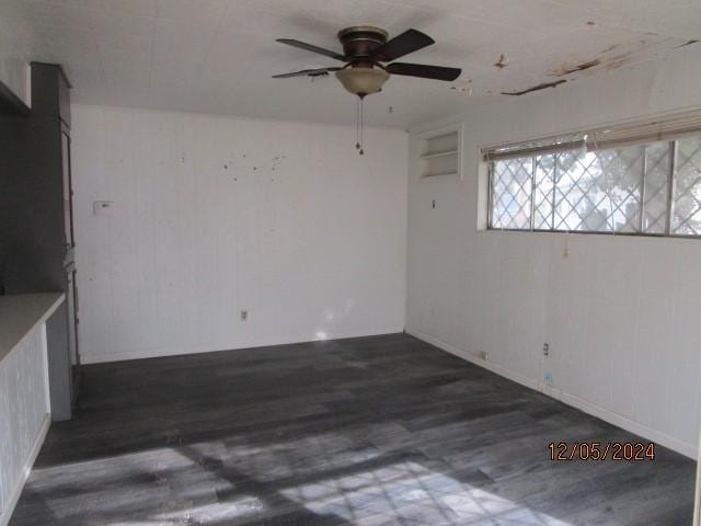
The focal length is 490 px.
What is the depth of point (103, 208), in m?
4.27
